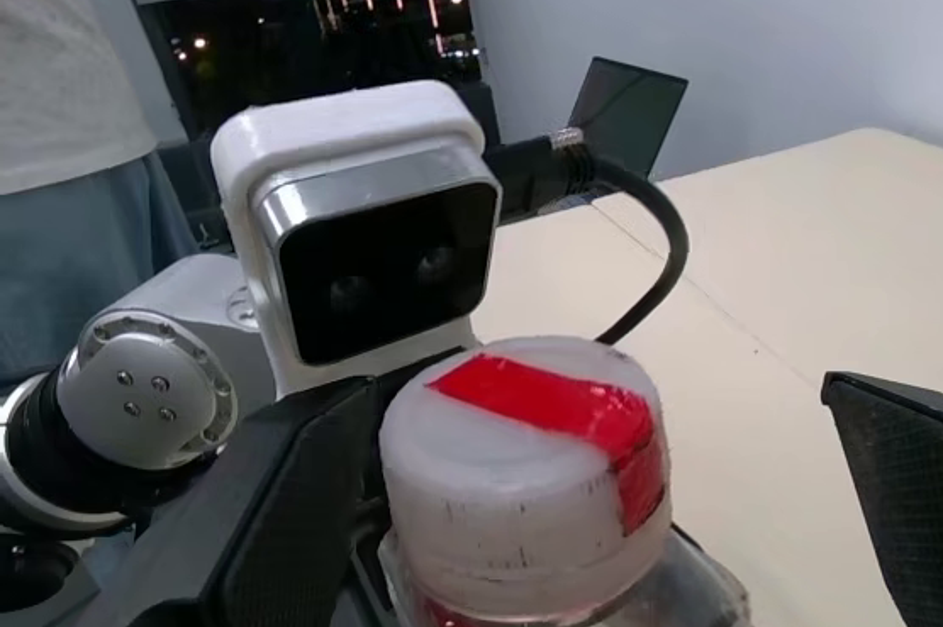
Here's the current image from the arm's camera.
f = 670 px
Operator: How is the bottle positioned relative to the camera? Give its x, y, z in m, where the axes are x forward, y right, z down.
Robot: 0.077, 0.004, 0.032
